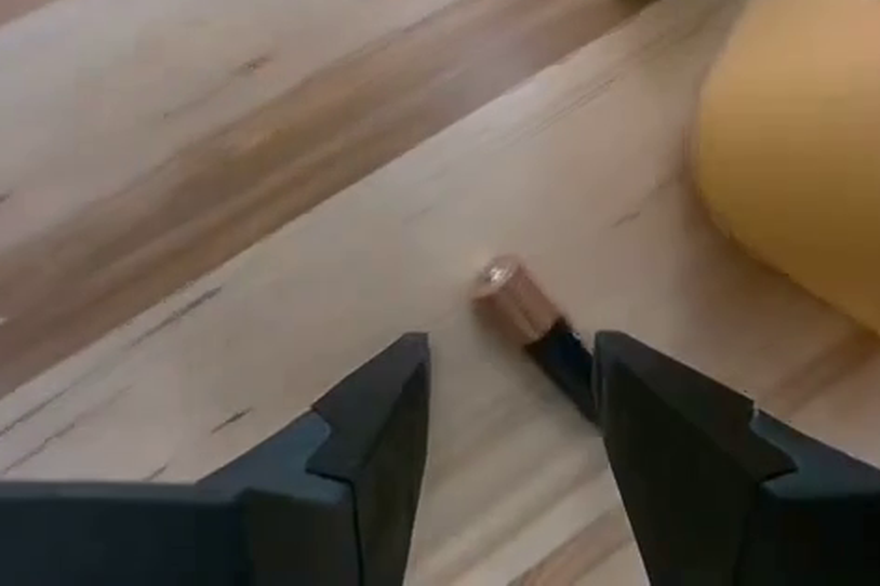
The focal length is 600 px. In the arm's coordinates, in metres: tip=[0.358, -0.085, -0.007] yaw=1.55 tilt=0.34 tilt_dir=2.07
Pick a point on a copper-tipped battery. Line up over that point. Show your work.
Copper-tipped battery: pixel (531, 326)
Going straight down, the gripper lands at: (520, 361)
Error right in the image ≈ 0.002 m
Error up in the image ≈ 0.007 m
Image right, in the arm's axes = (cos(yaw), sin(yaw)) = (cos(1.55), sin(1.55)) = (0.021, 1.000)
Image up, in the arm's axes = (-sin(yaw), cos(yaw)) = (-1.000, 0.021)
Move = error right * image right + error up * image up = 0.002 * (0.021, 1.000) + 0.007 * (-1.000, 0.021) = (-0.007, 0.002) m
Goal = tip + move = (0.358, -0.085) + (-0.007, 0.002) = (0.351, -0.083) m
Distance to move = sqrt((-0.007)^2 + 0.002^2) = 0.007 m
Lined up to begin with (within 0.02 m)? 0.007 < 0.02, so yes
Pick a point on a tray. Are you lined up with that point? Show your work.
Tray: pixel (871, 123)
Going straight down, the gripper lands at: (520, 361)
Error right in the image ≈ 0.028 m
Error up in the image ≈ 0.042 m
Image right, in the arm's axes = (cos(yaw), sin(yaw)) = (cos(1.55), sin(1.55)) = (0.021, 1.000)
Image up, in the arm's axes = (-sin(yaw), cos(yaw)) = (-1.000, 0.021)
Move = error right * image right + error up * image up = 0.028 * (0.021, 1.000) + 0.042 * (-1.000, 0.021) = (-0.041, 0.029) m
Goal = tip + move = (0.358, -0.085) + (-0.041, 0.029) = (0.317, -0.056) m
Distance to move = sqrt((-0.041)^2 + 0.029^2) = 0.050 m
Lined up (within 0.02 m)? 0.050 >= 0.02, so no
